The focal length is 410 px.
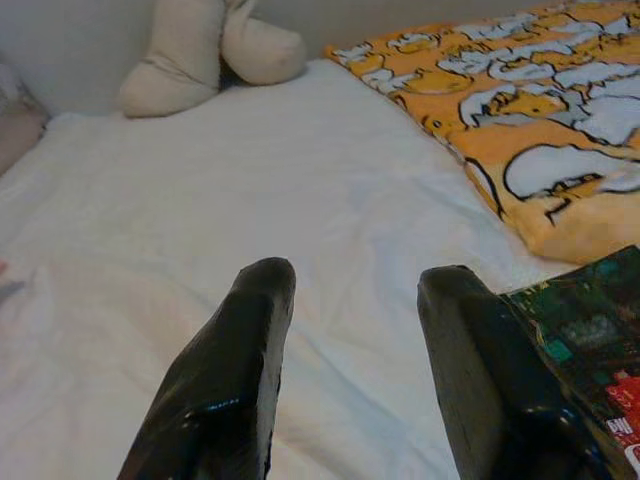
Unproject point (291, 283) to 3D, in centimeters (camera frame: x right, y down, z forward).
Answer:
(-0.8, 1.0, 10.0)

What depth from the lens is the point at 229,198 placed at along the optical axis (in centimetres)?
55.5

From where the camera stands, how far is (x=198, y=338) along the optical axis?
0.070 meters

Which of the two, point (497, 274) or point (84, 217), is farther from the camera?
point (84, 217)

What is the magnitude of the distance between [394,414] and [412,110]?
21.13 inches

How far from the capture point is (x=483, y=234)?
396 millimetres

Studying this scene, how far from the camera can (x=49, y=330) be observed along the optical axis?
0.393 m

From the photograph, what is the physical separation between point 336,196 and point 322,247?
0.103 m

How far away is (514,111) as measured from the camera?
1.957 feet

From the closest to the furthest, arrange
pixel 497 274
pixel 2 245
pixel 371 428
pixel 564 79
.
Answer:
pixel 371 428, pixel 497 274, pixel 2 245, pixel 564 79

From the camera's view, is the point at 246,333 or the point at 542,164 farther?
the point at 542,164

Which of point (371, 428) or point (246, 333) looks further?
point (371, 428)

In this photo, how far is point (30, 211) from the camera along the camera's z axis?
25.12 inches

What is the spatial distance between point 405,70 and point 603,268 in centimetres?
66.8

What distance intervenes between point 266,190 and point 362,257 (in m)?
0.210

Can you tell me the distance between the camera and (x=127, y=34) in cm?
100.6

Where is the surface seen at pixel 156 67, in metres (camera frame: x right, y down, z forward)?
(-0.386, -0.402, 0.932)

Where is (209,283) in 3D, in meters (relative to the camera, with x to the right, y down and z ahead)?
(-0.116, 0.043, 0.413)

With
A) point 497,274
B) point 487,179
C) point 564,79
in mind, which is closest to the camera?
point 497,274

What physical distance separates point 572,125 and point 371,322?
1.338 ft

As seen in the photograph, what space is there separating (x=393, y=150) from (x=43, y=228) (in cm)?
51.7

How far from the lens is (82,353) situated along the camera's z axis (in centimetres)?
36.0

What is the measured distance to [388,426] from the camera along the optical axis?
263mm
